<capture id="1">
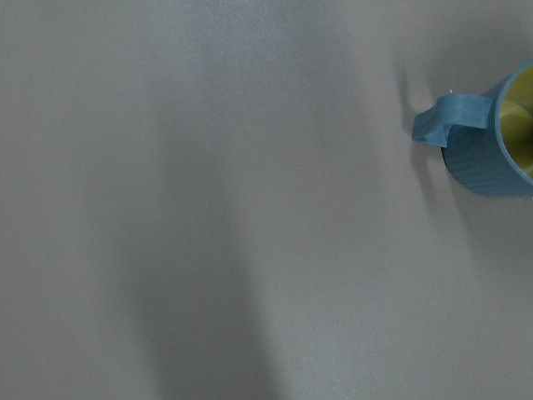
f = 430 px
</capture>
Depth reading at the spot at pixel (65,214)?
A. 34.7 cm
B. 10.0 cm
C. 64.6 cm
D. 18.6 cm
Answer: A
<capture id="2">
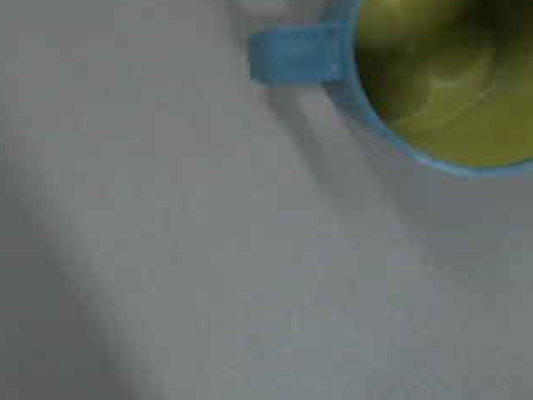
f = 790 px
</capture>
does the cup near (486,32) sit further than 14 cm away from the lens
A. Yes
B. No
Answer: A
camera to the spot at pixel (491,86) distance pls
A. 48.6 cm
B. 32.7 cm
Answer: B
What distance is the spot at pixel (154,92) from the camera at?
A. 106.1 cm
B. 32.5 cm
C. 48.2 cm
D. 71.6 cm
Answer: B
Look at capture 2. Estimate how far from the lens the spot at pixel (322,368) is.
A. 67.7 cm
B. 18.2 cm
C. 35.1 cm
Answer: C
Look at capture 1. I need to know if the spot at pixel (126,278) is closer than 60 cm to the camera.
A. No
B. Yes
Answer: B
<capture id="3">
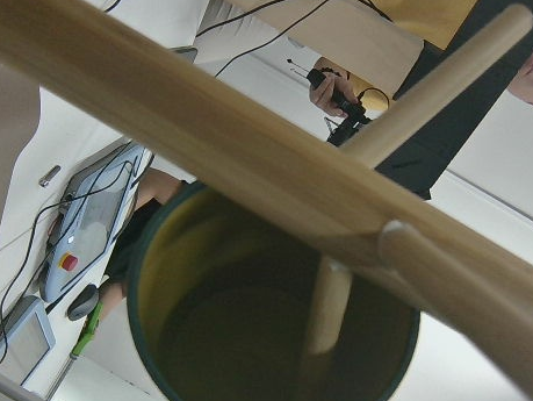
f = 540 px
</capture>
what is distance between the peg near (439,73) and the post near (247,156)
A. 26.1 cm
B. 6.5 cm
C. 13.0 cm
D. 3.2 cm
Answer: B
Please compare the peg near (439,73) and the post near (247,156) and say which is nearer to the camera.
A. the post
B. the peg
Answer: A
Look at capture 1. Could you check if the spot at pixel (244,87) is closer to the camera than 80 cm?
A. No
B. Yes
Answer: B
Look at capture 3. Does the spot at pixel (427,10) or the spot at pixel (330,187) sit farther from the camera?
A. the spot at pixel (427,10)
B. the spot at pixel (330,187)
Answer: A
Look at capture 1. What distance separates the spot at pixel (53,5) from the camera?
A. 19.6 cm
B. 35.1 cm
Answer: B
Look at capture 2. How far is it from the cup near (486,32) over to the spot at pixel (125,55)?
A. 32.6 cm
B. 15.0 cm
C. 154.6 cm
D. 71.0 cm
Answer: B
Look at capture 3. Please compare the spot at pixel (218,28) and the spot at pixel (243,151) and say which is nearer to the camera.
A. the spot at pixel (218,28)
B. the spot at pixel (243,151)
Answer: B
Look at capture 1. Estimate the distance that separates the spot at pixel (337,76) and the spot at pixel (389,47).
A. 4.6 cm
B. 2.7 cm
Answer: A
